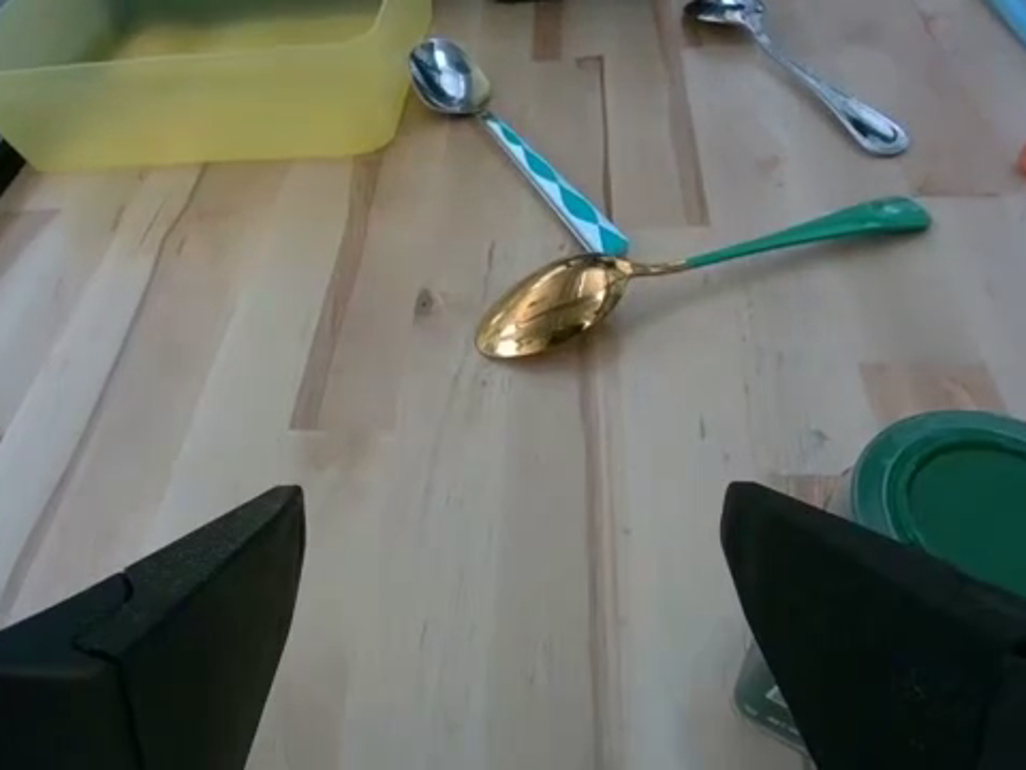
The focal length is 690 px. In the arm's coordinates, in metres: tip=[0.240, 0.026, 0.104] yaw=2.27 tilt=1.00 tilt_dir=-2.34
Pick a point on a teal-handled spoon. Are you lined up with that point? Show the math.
Teal-handled spoon: at (567, 296)
Spot straight below the gripper: (550, 698)
Error right in the picture ~ 0.020 m
Error up in the picture ~ 0.149 m
Picture right, in the arm's axes = (cos(yaw), sin(yaw)) = (cos(2.27), sin(2.27)) = (-0.644, 0.765)
Picture up, in the arm's axes = (-sin(yaw), cos(yaw)) = (-0.765, -0.644)
Move = error right * picture right + error up * picture up = 0.020 * (-0.644, 0.765) + 0.149 * (-0.765, -0.644) = (-0.127, -0.081) m
Target = tip + move = (0.240, 0.026) + (-0.127, -0.081) = (0.113, -0.055) m
Length of the move = sqrt((-0.127)**2 + (-0.081)**2) = 0.151 m
Lined up (within 0.02 m)? 0.151 >= 0.02, so no
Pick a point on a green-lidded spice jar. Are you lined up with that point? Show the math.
Green-lidded spice jar: at (971, 484)
Spot straight below the gripper: (550, 698)
Error right in the picture ~ 0.077 m
Error up in the picture ~ 0.007 m
Picture right, in the arm's axes = (cos(yaw), sin(yaw)) = (cos(2.27), sin(2.27)) = (-0.644, 0.765)
Picture up, in the arm's axes = (-sin(yaw), cos(yaw)) = (-0.765, -0.644)
Move = error right * picture right + error up * picture up = 0.077 * (-0.644, 0.765) + 0.007 * (-0.765, -0.644) = (-0.055, 0.054) m
Target = tip + move = (0.240, 0.026) + (-0.055, 0.054) = (0.185, 0.080) m
Length of the move = sqrt((-0.055)**2 + 0.054**2) = 0.077 m
Lined up (within 0.02 m)? 0.077 >= 0.02, so no
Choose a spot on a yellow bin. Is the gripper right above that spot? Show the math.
Yellow bin: at (107, 82)
Spot straight below the gripper: (550, 698)
Error right in the picture ~ -0.203 m
Error up in the picture ~ 0.296 m
Picture right, in the arm's axes = (cos(yaw), sin(yaw)) = (cos(2.27), sin(2.27)) = (-0.644, 0.765)
Picture up, in the arm's axes = (-sin(yaw), cos(yaw)) = (-0.765, -0.644)
Move = error right * picture right + error up * picture up = -0.203 * (-0.644, 0.765) + 0.296 * (-0.765, -0.644) = (-0.096, -0.346) m
Target = tip + move = (0.240, 0.026) + (-0.096, -0.346) = (0.144, -0.320) m
Length of the move = sqrt((-0.096)**2 + (-0.346)**2) = 0.359 m
Lined up (within 0.02 m)? 0.359 >= 0.02, so no
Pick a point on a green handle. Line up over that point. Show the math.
Green handle: at (890, 214)
Spot straight below the gripper: (550, 698)
Error right in the picture ~ 0.157 m
Error up in the picture ~ 0.180 m
Picture right, in the arm's axes = (cos(yaw), sin(yaw)) = (cos(2.27), sin(2.27)) = (-0.644, 0.765)
Picture up, in the arm's axes = (-sin(yaw), cos(yaw)) = (-0.765, -0.644)
Move = error right * picture right + error up * picture up = 0.157 * (-0.644, 0.765) + 0.180 * (-0.765, -0.644) = (-0.239, 0.004) m
Target = tip + move = (0.240, 0.026) + (-0.239, 0.004) = (0.001, 0.030) m
Length of the move = sqrt((-0.239)**2 + 0.004**2) = 0.239 m
Lined up already (within 0.02 m)? 0.239 >= 0.02, so no
